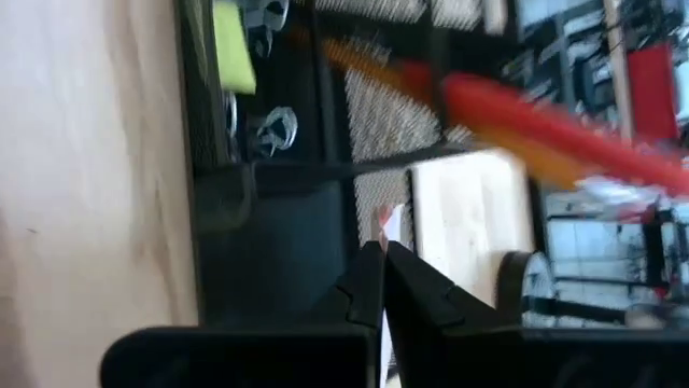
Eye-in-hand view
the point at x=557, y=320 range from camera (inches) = 16
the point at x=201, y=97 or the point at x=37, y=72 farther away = point at x=201, y=97
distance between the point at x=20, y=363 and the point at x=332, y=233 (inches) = 6
